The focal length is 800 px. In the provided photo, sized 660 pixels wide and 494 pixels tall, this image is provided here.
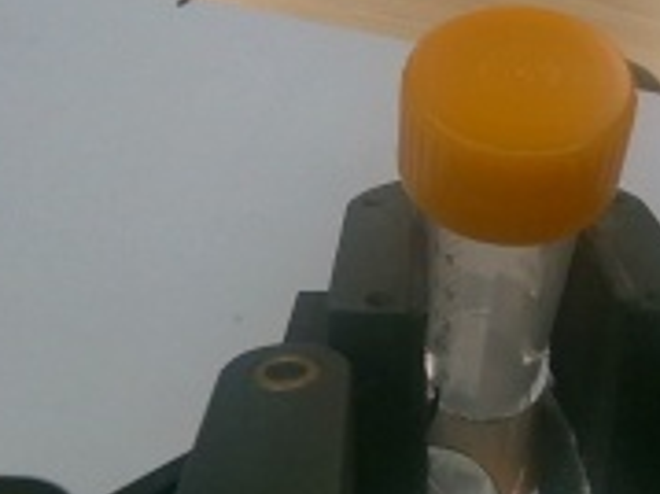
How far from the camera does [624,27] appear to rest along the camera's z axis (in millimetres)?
305

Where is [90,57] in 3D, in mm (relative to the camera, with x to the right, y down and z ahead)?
(-80, -64, 283)

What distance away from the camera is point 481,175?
0.193ft

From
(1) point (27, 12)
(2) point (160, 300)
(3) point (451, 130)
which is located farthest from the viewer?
(1) point (27, 12)

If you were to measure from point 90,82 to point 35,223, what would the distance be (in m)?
0.06

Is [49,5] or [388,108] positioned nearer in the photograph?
[388,108]

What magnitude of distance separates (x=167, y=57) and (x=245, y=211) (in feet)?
0.26

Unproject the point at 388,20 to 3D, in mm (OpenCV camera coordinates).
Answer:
(24, -90, 319)

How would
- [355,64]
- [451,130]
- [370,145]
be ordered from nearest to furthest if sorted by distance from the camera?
[451,130] → [370,145] → [355,64]

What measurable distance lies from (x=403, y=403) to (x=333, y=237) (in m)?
0.15

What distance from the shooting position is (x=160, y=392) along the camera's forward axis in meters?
0.20

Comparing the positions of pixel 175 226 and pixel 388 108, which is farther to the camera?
pixel 388 108

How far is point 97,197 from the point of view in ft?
0.79

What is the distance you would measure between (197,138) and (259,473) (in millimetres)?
203

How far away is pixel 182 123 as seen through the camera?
25.8 centimetres

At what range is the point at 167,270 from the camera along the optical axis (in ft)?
0.73

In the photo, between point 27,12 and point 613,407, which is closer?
point 613,407

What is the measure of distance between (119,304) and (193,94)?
82 millimetres

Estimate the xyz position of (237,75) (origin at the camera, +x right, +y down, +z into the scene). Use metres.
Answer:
(-0.029, -0.056, 0.270)

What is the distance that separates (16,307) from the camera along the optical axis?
0.719ft

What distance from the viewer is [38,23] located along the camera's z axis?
0.975 ft

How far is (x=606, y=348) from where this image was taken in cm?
7.3

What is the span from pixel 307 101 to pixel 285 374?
19.6 cm
